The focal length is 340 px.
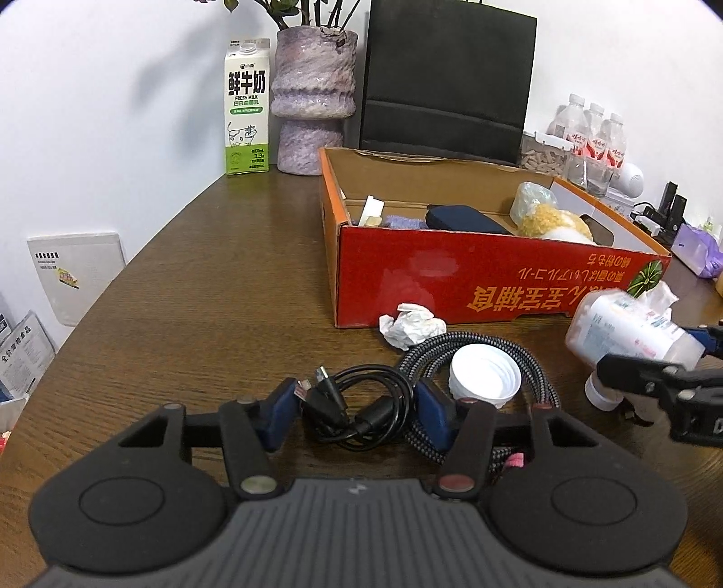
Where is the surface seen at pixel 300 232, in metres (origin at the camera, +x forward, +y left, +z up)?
(0.332, 0.058, 0.071)

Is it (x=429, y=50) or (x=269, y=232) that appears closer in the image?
(x=269, y=232)

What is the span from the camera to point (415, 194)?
1.313 ft

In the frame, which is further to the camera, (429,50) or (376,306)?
(429,50)

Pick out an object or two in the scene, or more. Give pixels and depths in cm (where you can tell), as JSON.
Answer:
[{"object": "white cap", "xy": [486, 377], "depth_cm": 16.8}, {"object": "tabletop", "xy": [203, 294], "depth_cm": 23.7}, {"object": "braided cable", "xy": [533, 375]}, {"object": "purple vase", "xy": [313, 99], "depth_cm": 42.0}, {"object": "coiled black cable", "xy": [361, 407]}, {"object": "milk carton", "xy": [246, 113], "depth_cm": 45.1}]

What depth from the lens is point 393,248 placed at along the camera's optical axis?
181 mm

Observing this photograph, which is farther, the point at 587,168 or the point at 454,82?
the point at 587,168

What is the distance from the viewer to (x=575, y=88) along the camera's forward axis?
1.569 ft

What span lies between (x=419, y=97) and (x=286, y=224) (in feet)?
0.963

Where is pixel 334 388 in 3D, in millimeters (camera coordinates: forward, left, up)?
(146, 11, -38)

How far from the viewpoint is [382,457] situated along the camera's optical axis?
0.143m

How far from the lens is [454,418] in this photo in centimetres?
10.2

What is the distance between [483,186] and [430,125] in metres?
0.142

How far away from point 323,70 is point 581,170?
0.474 m

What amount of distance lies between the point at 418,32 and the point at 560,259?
1.344ft

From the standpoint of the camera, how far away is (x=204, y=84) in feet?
1.620

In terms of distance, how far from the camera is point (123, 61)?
0.430 meters

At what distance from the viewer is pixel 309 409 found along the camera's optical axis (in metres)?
0.138
